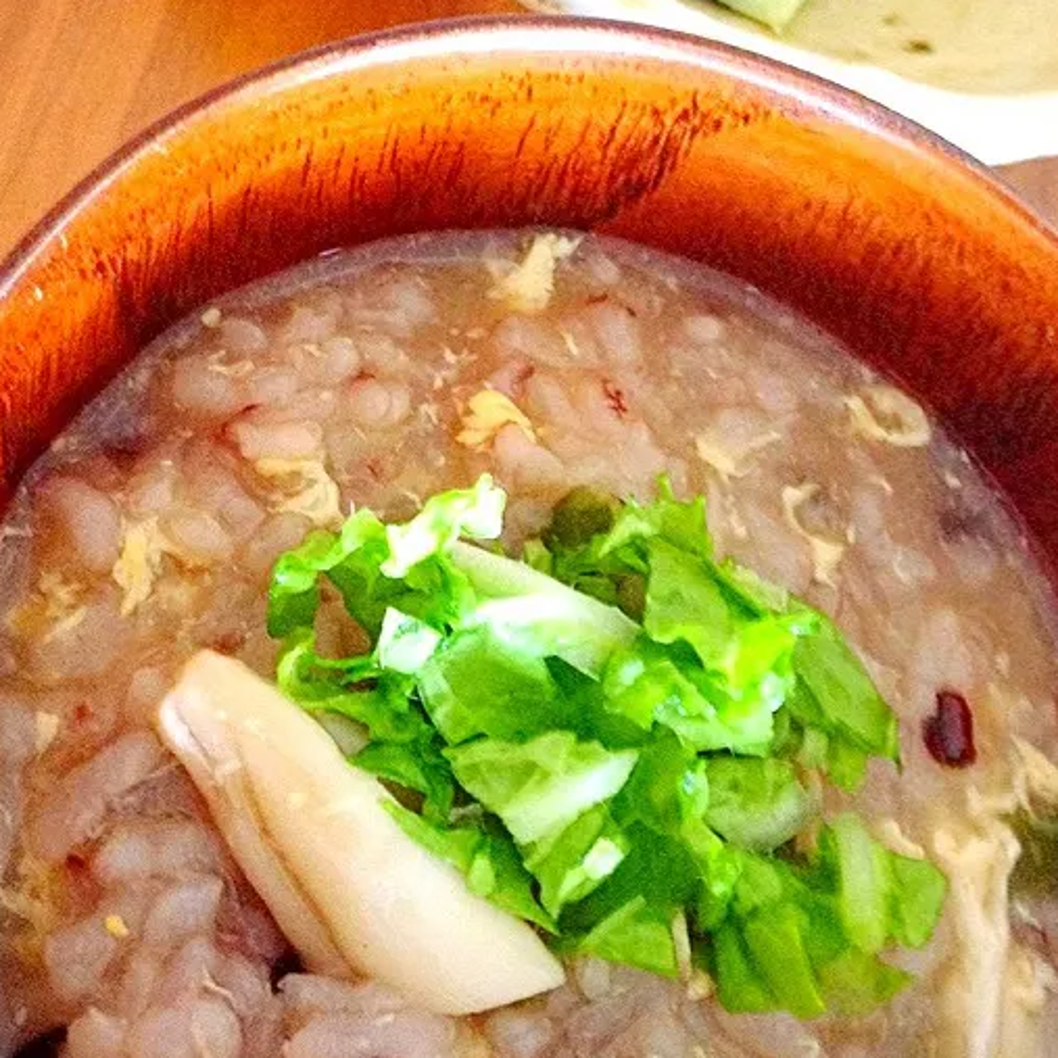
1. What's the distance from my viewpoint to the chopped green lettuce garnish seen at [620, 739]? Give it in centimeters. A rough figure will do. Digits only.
20
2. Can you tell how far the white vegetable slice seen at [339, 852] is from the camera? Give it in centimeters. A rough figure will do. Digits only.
20
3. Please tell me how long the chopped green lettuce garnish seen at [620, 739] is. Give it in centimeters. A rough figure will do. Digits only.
6
